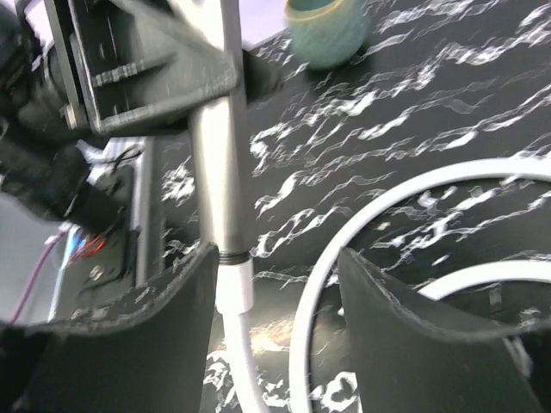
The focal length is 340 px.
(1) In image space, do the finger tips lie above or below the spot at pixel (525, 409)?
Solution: above
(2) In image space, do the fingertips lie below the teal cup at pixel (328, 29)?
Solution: yes
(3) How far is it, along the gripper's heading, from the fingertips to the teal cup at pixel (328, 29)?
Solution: approx. 356mm
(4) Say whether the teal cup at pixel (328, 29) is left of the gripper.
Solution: no
